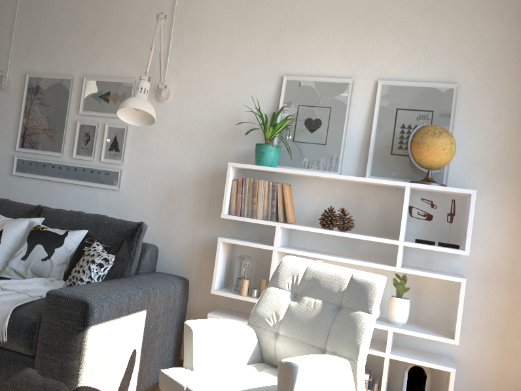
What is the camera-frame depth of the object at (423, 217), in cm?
280.7
